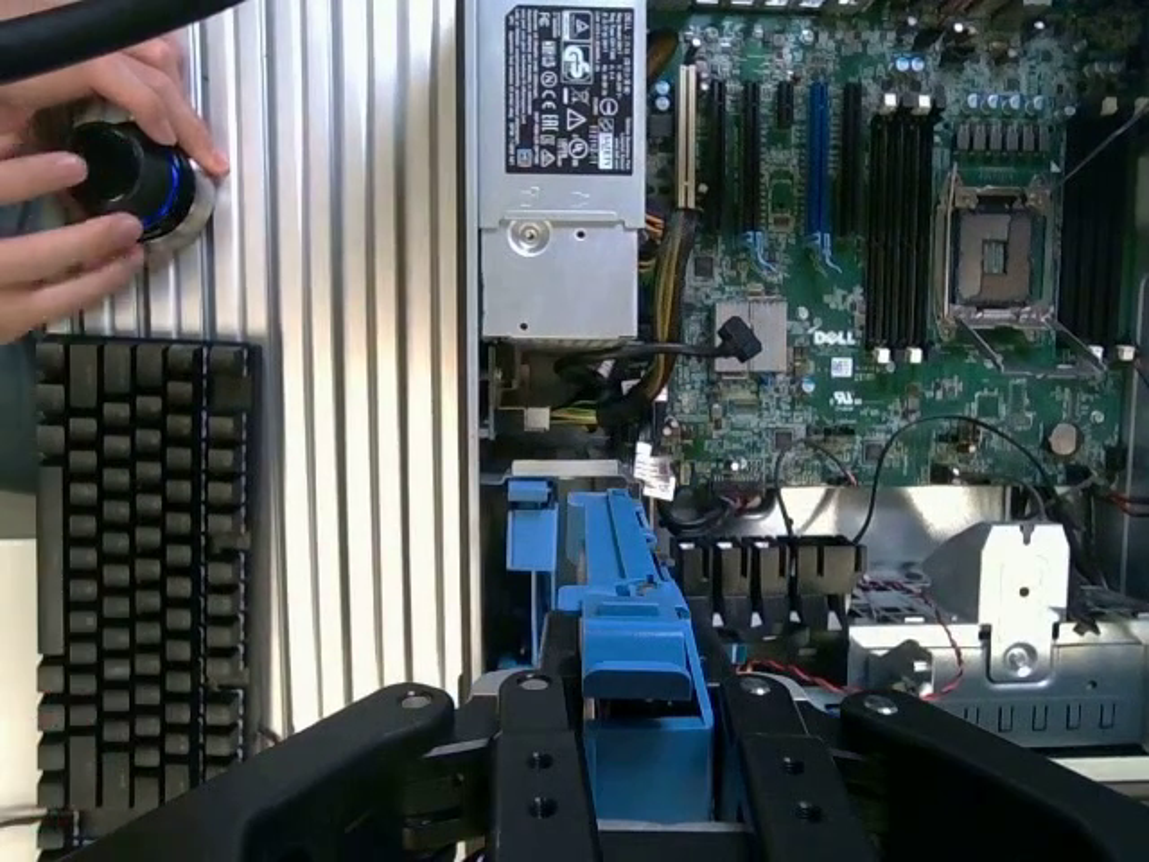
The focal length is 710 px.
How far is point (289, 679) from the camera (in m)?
0.473
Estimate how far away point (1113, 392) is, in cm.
45.6
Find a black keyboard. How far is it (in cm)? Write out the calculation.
Position in the image: (146, 435)
Edges: (40, 598), (245, 598)
Apparent size = 245 - 40 = 205 px
Real size ≈ 12.2 cm
Distance = focal length · real size / apparent size = 710 · 12.2 / 205 = 42.3 cm
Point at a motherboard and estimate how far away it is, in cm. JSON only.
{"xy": [916, 232], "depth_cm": 43.7}
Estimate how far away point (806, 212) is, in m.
0.433
